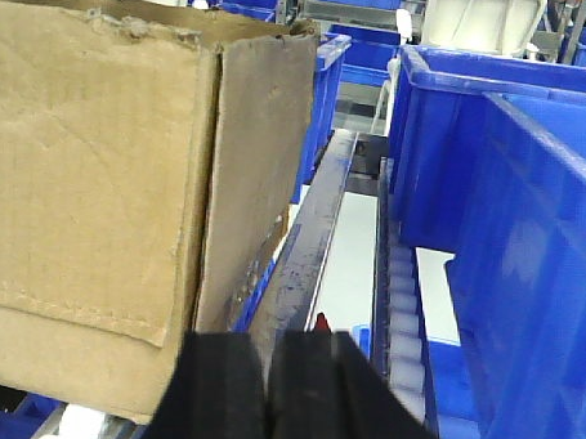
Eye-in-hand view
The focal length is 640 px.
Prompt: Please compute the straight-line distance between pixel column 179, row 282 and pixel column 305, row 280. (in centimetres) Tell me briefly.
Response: 20.0 cm or so.

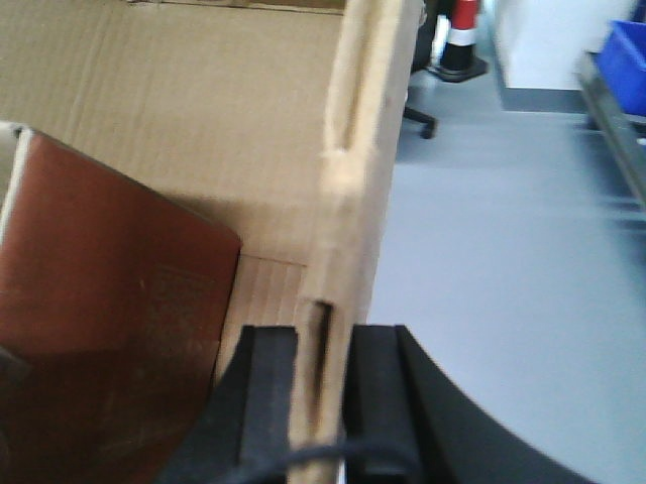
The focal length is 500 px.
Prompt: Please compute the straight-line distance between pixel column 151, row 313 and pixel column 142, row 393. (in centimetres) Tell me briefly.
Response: 4.0 cm or so.

